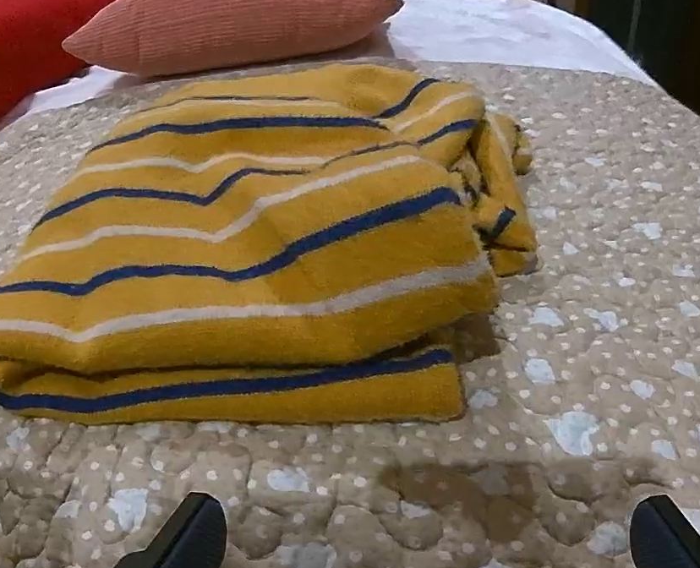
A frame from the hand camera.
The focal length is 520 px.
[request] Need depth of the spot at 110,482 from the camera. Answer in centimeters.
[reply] 14.6
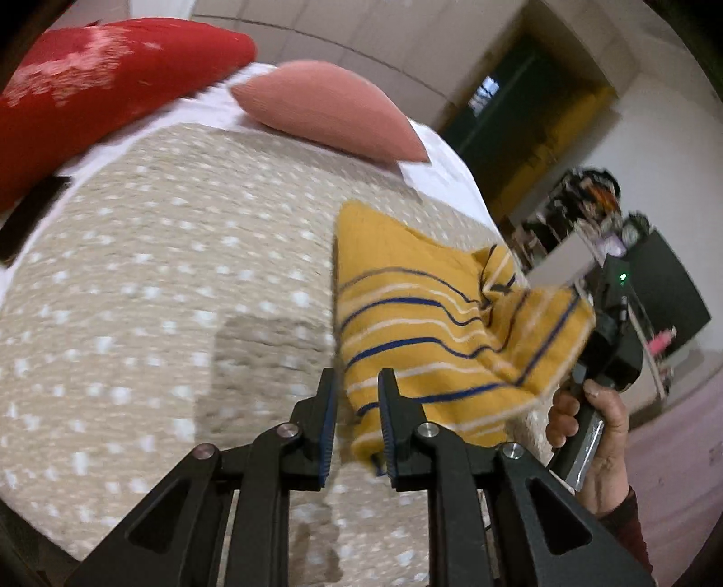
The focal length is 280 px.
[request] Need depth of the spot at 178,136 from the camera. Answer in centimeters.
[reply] 32.0
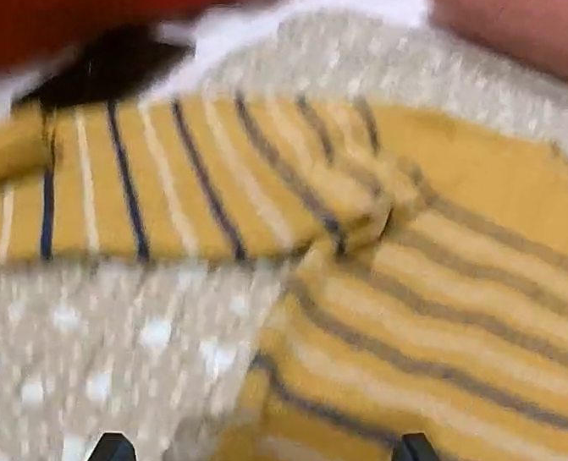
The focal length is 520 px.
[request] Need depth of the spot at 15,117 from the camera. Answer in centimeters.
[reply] 25.1
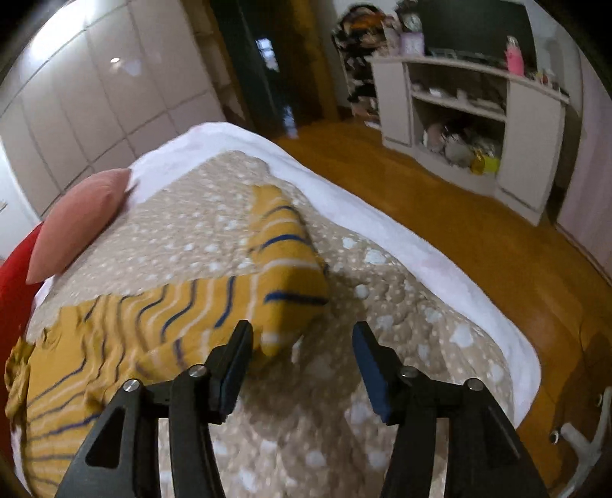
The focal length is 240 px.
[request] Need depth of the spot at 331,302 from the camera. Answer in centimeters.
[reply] 16.1
